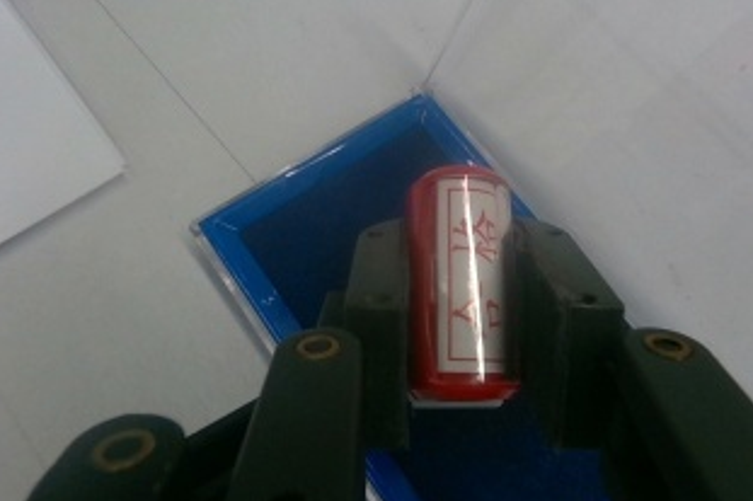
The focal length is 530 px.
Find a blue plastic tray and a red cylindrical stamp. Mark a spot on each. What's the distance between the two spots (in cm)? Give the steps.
Blue plastic tray: at (480, 473), depth ≈ 13.2 cm
Red cylindrical stamp: at (458, 199), depth ≈ 9.6 cm
Difference across the image ≈ 6.7 cm
Depth difference = 13.2 - 9.6 = 3.6 cm
Total distance = √(difference across the image² + depth difference²) = √(6.7² + 3.6²) = 7.6 cm
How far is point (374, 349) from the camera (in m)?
0.076
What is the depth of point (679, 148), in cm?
19.3
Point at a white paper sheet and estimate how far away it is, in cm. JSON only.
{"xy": [8, 151], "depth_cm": 16.8}
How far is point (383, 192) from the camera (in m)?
0.159
